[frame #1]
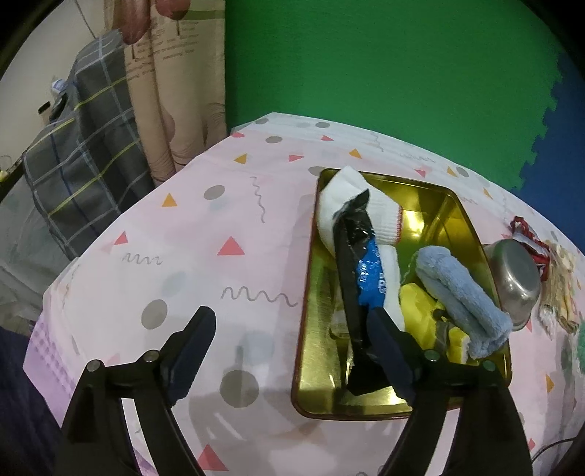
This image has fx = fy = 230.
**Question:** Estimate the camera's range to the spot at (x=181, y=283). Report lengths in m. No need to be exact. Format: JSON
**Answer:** {"value_m": 0.21}

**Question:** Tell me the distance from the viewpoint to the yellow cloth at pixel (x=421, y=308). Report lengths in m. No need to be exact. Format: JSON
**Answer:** {"value_m": 0.16}

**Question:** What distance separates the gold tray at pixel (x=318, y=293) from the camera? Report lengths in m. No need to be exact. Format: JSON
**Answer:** {"value_m": 0.20}

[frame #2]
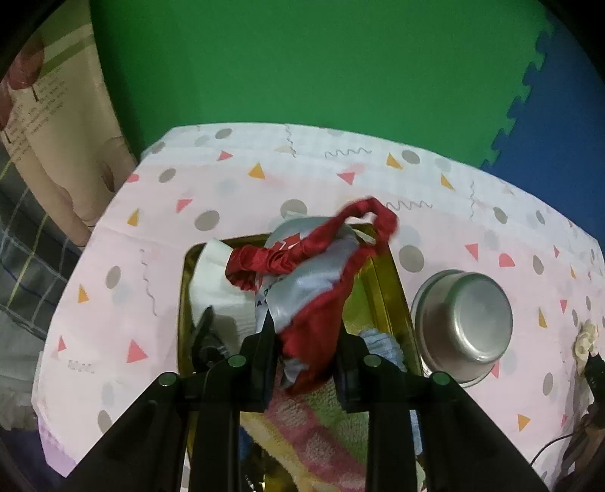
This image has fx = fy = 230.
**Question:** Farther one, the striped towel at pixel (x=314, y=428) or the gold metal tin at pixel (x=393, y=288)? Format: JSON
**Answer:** {"value": "gold metal tin"}

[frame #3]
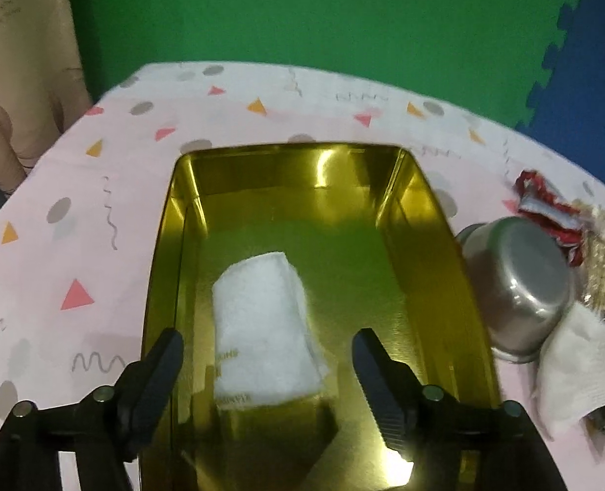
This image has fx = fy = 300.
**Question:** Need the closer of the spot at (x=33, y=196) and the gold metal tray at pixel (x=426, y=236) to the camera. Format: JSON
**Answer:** {"value": "gold metal tray at pixel (x=426, y=236)"}

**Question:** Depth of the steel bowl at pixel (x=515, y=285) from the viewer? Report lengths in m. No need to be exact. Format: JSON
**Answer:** {"value_m": 0.17}

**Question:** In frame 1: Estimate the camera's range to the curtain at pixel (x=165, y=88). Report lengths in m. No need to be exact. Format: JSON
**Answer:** {"value_m": 0.29}

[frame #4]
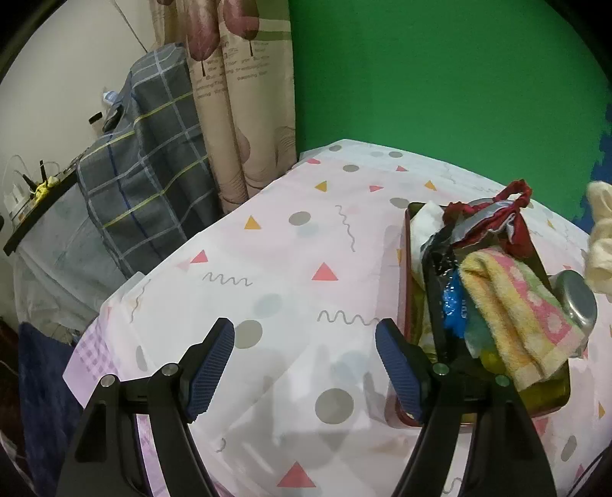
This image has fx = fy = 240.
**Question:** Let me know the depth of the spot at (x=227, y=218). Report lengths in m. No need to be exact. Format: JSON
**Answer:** {"value_m": 0.35}

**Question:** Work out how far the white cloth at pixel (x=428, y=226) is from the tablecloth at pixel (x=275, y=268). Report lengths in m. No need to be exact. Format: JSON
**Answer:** {"value_m": 0.18}

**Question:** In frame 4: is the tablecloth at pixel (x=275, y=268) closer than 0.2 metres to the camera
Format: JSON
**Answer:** {"value": false}

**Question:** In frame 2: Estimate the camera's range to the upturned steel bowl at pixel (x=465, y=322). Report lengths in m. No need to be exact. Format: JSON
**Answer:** {"value_m": 0.16}

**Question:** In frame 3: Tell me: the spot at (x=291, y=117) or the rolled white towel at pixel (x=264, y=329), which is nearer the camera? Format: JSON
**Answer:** {"value": "rolled white towel at pixel (x=264, y=329)"}

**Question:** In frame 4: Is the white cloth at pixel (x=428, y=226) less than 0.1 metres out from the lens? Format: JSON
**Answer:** {"value": false}

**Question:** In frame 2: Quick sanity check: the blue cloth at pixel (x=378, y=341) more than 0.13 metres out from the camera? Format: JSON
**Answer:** {"value": true}

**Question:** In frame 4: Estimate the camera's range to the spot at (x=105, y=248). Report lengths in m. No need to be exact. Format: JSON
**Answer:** {"value_m": 0.49}

